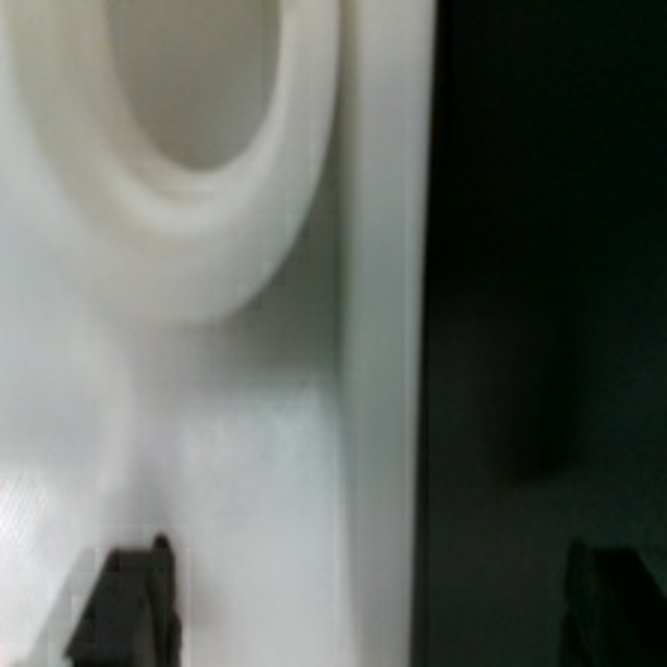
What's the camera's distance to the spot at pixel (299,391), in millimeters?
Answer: 86 millimeters
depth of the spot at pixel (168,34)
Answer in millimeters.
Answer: 71 millimeters
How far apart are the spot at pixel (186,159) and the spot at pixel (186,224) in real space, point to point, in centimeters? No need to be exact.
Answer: 1 centimeter
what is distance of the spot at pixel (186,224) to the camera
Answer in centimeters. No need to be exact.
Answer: 7 centimeters
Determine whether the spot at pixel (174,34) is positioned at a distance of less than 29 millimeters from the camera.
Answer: No
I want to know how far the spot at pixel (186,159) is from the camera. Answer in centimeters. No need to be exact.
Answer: 7 centimeters
